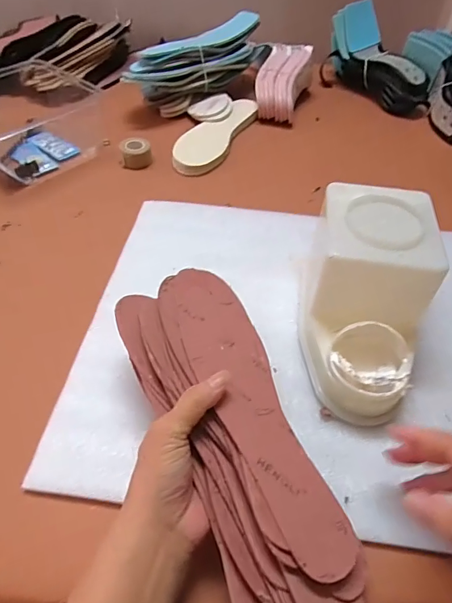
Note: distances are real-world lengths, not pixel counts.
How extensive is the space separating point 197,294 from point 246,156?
1.231ft

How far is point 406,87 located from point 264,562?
762 mm

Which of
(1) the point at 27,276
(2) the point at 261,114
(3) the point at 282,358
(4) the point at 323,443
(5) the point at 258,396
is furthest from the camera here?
(2) the point at 261,114

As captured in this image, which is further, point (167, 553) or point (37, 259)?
point (37, 259)

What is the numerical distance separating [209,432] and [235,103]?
62.2 centimetres

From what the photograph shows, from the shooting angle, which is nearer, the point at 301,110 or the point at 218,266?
the point at 218,266

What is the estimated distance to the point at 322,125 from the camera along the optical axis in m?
0.73

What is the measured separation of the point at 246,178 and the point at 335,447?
0.43 meters

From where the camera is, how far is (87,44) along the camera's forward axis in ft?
2.58

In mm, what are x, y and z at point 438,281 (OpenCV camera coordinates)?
(174, -16, 346)

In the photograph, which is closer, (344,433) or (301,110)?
(344,433)

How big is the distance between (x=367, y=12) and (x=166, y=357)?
79.7cm

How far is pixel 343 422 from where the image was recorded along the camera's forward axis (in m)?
0.36

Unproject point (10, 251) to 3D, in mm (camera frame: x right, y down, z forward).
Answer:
(-265, -62, 519)

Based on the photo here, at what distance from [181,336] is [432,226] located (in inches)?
9.54

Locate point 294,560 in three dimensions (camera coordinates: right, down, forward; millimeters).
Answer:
(40, 153, 250)

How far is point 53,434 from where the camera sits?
34.8cm

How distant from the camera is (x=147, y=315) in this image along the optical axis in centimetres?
34.1

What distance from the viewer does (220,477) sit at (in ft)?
0.93

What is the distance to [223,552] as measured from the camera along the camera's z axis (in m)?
0.26

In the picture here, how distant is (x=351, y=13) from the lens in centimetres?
77.1

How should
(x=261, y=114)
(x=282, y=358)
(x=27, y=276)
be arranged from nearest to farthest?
(x=282, y=358)
(x=27, y=276)
(x=261, y=114)

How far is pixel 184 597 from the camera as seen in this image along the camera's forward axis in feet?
0.95
